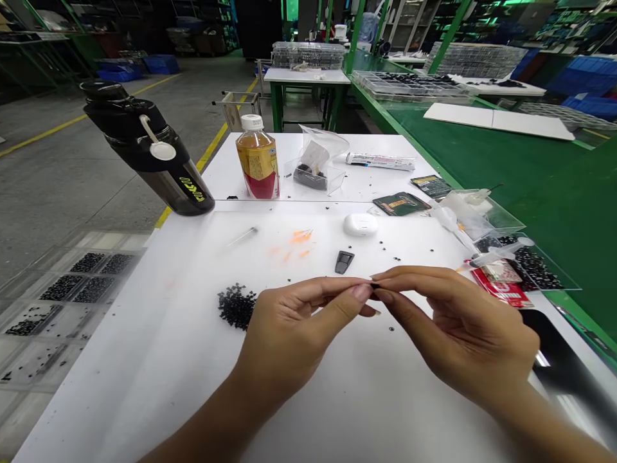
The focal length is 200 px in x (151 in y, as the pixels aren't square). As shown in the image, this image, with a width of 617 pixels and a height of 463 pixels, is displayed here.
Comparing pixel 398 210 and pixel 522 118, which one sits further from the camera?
pixel 522 118

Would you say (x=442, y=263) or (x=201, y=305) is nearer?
(x=201, y=305)

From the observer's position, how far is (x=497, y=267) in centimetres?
29.8

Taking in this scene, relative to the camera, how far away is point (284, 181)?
1.567ft

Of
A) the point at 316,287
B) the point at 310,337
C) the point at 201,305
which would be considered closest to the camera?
the point at 310,337

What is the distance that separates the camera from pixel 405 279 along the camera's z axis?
0.141m

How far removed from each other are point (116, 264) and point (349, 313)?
735mm

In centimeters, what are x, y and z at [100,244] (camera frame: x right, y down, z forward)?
(-66.7, 5.4, 62.4)

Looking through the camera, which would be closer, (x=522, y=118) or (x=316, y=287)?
(x=316, y=287)

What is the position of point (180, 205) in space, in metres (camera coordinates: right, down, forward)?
(-0.234, -0.064, 0.361)

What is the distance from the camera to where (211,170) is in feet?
1.614

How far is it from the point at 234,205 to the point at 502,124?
1.220m

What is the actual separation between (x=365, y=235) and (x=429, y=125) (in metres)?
0.841

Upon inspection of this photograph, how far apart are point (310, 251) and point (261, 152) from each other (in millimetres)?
227

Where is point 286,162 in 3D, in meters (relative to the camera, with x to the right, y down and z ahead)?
(-0.054, -0.220, 0.481)

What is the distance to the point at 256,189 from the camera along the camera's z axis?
389 millimetres

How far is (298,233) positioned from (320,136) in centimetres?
23.8

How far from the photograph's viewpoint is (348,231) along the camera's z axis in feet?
1.095

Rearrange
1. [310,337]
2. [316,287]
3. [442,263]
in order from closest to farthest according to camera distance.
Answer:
[310,337]
[316,287]
[442,263]

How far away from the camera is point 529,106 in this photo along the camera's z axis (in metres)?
1.593

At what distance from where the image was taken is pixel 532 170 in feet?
2.065

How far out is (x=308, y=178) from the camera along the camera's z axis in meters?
0.444

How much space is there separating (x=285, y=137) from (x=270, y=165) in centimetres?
23.7
